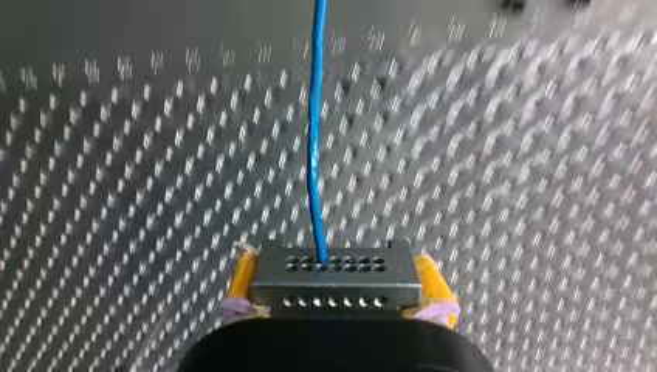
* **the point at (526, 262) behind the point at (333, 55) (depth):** 2.4in
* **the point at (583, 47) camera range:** 9.1in
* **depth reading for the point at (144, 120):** 10.8in
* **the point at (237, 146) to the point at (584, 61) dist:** 7.6in
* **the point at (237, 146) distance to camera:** 11.0in
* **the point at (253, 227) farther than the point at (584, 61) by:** 2.9in
